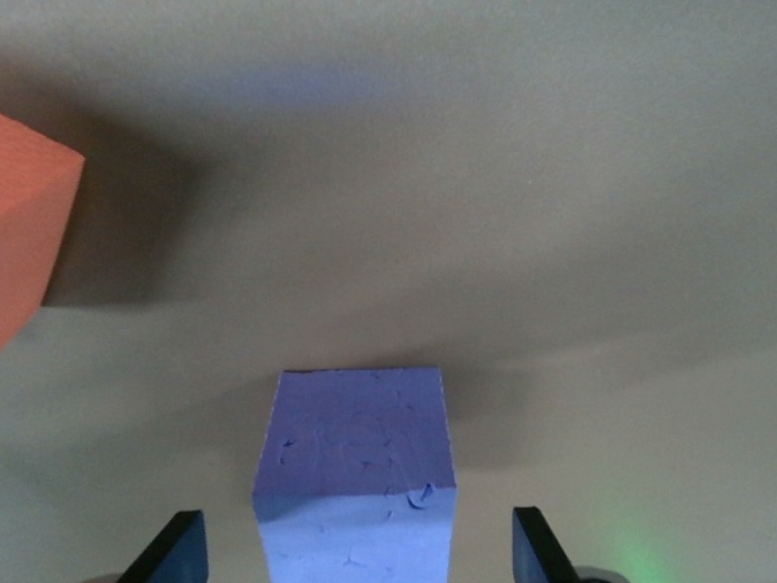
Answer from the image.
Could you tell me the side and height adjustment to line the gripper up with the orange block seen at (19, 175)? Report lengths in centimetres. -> 8.7 cm to the left, then 10.2 cm up
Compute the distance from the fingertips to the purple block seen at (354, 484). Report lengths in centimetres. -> roughly 1.6 cm
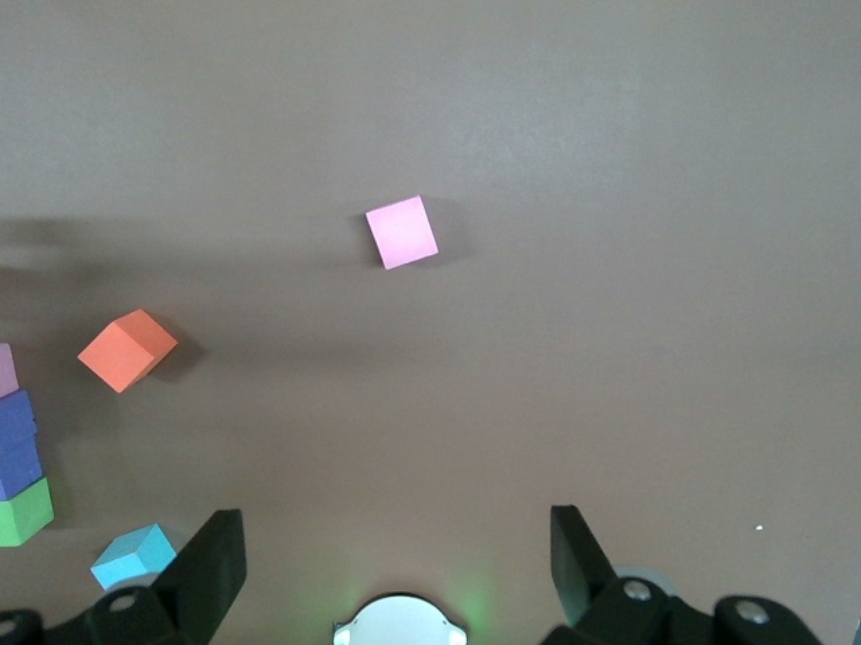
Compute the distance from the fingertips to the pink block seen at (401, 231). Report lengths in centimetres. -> roughly 41.1 cm
